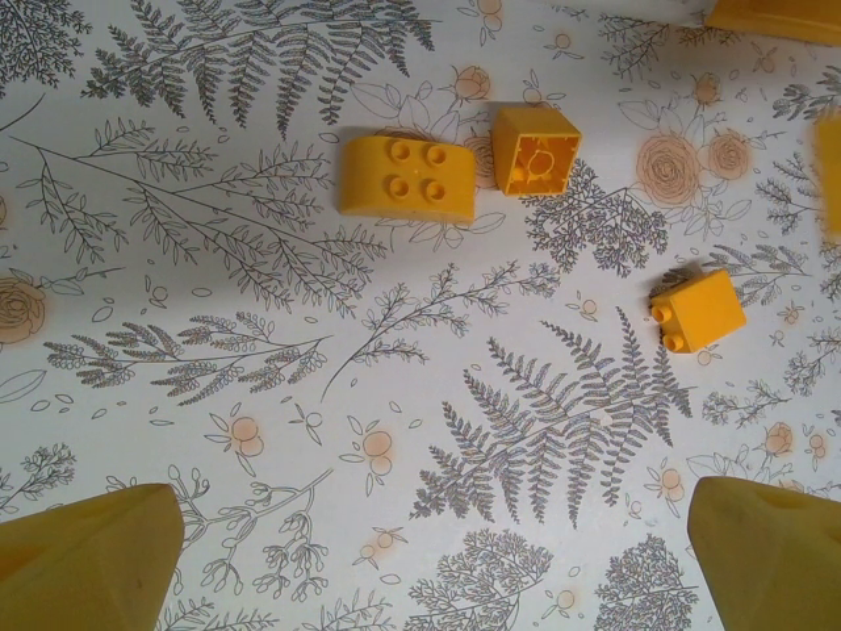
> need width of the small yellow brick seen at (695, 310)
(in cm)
4.4 centimetres
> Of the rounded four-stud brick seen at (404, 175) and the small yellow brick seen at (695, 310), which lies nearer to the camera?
the rounded four-stud brick
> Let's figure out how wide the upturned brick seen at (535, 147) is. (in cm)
4.0 centimetres
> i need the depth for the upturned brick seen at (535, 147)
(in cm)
23.5 centimetres
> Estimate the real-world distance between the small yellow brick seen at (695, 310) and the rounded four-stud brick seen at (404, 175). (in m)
0.160 metres
